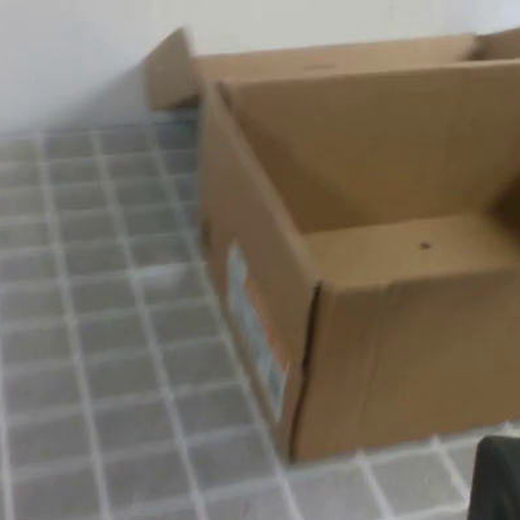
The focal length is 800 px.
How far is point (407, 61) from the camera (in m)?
0.748
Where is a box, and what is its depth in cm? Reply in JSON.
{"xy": [417, 287], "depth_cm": 37.1}
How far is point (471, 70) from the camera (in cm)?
54.9
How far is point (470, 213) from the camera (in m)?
0.637
